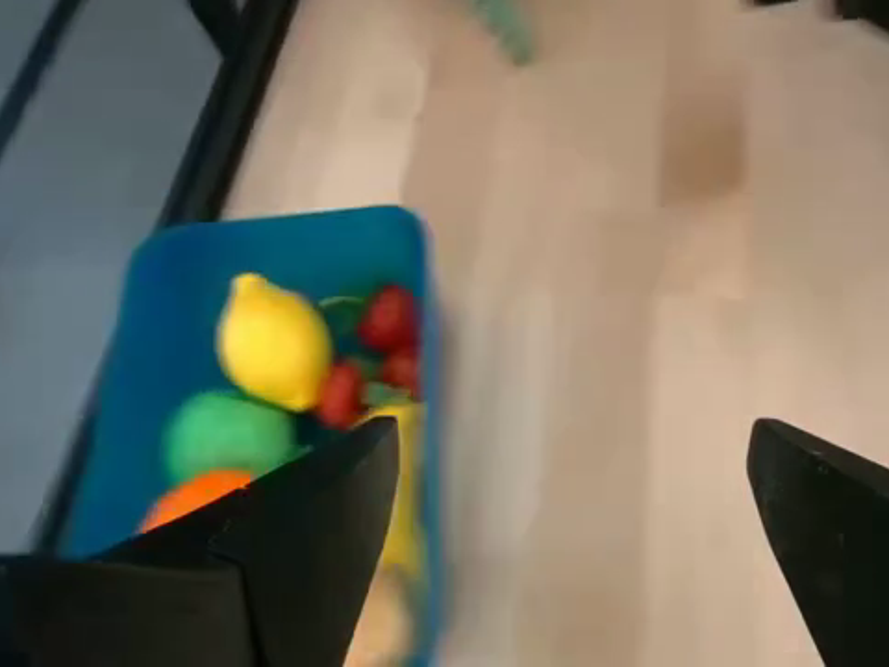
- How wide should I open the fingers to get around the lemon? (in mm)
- 49 millimeters
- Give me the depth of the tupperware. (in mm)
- 268 millimeters
